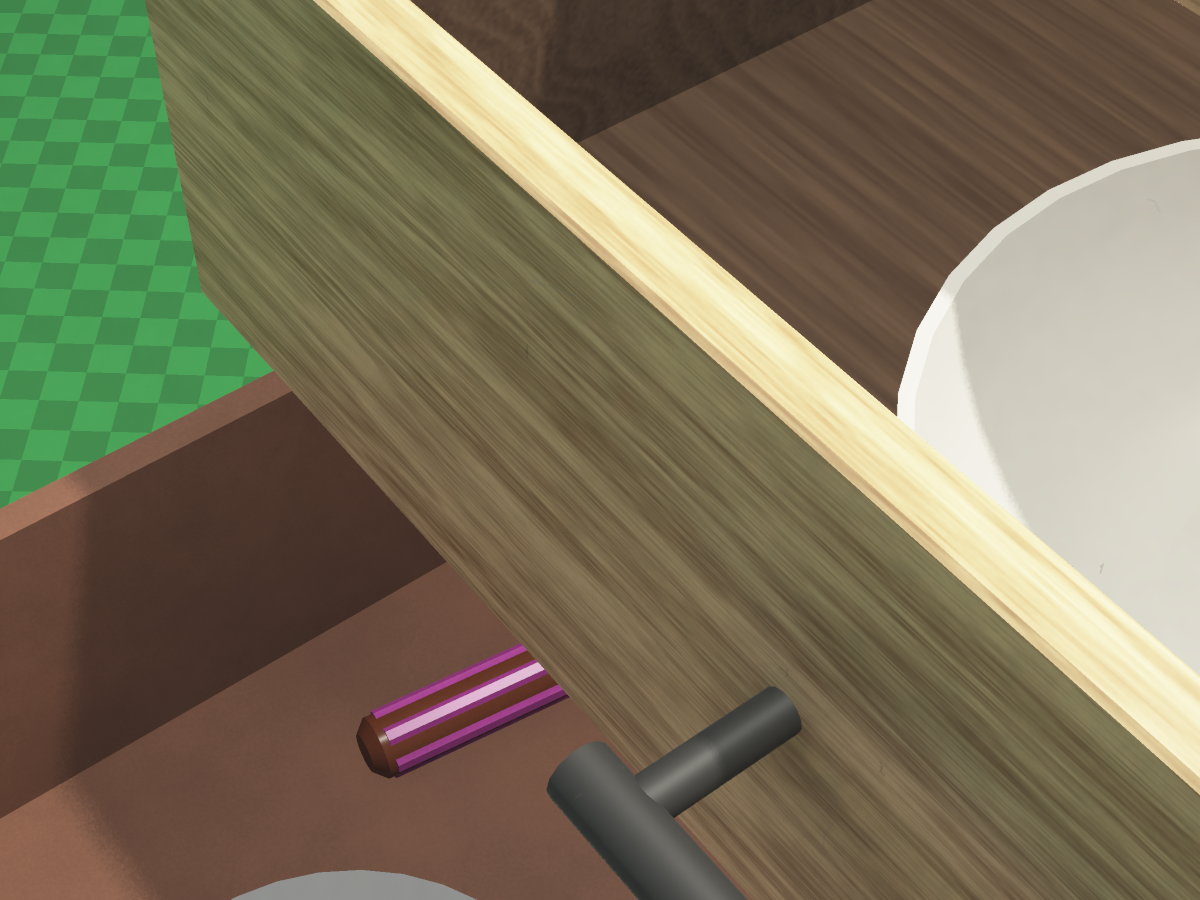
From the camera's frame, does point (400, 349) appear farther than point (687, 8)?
No

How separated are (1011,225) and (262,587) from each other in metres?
0.212

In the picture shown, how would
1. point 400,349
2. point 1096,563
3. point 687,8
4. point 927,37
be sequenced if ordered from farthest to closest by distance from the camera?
point 927,37
point 687,8
point 1096,563
point 400,349

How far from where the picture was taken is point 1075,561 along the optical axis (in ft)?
1.196

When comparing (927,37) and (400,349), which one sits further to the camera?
(927,37)

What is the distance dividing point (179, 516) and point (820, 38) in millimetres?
194

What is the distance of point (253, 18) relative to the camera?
0.327 metres

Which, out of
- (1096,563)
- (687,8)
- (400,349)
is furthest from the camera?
(687,8)

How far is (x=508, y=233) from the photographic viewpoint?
0.936ft

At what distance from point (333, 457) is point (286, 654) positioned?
0.066 metres

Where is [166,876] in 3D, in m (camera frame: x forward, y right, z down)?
(0.466, -0.103, 0.102)

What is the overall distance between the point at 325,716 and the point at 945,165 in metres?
0.205

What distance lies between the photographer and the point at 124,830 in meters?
0.474

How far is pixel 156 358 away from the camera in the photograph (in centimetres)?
76.2

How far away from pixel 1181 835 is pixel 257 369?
0.582m

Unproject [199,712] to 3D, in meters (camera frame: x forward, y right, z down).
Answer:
(0.497, -0.102, 0.067)

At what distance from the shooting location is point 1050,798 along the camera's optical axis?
23.6 cm

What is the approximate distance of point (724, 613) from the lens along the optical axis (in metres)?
0.285

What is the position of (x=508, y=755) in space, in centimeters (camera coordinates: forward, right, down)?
(48.9, -2.3, 7.6)

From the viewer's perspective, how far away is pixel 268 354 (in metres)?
0.405

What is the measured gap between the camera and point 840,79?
47.2 centimetres

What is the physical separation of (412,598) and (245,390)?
3.84 inches
